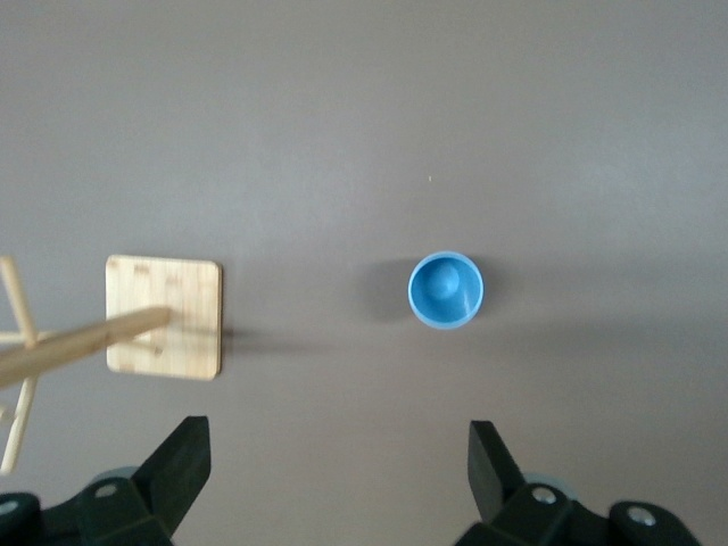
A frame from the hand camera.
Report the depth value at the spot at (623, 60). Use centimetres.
52.5 cm
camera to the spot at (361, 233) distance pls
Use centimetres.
57.4 cm
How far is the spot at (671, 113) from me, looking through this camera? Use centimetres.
52.6 cm
